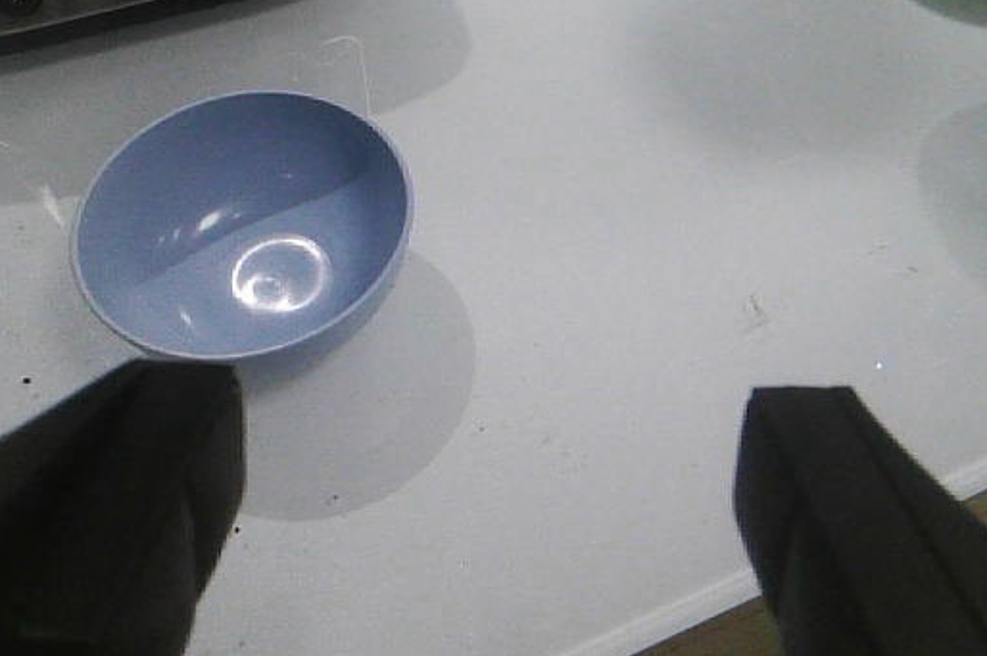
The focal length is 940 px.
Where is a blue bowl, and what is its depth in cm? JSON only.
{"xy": [244, 227], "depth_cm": 43.1}
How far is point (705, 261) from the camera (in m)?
0.428
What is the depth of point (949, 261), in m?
0.427
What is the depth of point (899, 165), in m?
0.458
